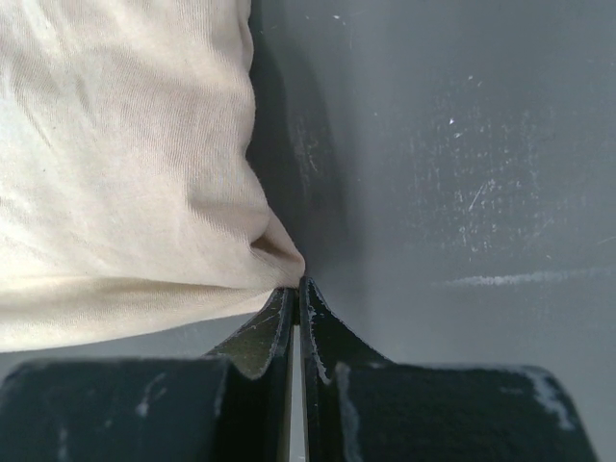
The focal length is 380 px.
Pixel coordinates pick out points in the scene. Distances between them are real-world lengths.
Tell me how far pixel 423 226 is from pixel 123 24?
12.8 cm

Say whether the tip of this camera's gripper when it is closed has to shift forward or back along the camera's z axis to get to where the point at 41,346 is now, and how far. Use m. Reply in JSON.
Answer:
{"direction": "forward", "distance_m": 0.024}

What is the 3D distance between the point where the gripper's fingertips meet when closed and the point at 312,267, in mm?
11

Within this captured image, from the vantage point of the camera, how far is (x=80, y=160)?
0.139 m

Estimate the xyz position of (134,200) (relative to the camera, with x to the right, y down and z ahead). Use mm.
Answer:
(-64, -12, 138)

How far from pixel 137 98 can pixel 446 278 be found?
13.1 centimetres

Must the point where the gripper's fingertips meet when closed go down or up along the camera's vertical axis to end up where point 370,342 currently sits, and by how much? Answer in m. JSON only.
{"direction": "down", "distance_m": 0.026}

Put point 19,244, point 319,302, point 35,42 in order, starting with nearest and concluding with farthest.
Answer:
point 319,302, point 35,42, point 19,244

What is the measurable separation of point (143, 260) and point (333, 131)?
0.087 metres

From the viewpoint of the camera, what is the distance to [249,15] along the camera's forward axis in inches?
5.22

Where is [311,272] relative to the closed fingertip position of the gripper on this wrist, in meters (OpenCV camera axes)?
(0.005, -0.004, 0.007)

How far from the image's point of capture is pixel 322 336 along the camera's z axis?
0.290 ft

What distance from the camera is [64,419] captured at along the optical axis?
0.030 m

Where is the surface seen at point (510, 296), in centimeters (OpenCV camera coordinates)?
(7.8, 2.4, 14.4)

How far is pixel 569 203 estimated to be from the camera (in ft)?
0.429

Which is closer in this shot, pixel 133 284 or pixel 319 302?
pixel 319 302

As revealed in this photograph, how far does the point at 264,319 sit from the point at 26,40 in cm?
13.3

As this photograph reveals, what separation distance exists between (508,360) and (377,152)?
0.099m

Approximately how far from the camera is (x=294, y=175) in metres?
0.146

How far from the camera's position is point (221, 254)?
0.441ft

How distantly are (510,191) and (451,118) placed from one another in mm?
33

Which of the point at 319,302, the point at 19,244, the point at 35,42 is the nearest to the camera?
the point at 319,302

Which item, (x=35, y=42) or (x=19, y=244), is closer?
(x=35, y=42)

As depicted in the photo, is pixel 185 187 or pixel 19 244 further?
pixel 19 244

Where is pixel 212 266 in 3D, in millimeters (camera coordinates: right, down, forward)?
(-35, 12, 137)

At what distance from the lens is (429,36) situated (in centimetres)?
12.5

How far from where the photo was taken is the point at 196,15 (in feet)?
0.395
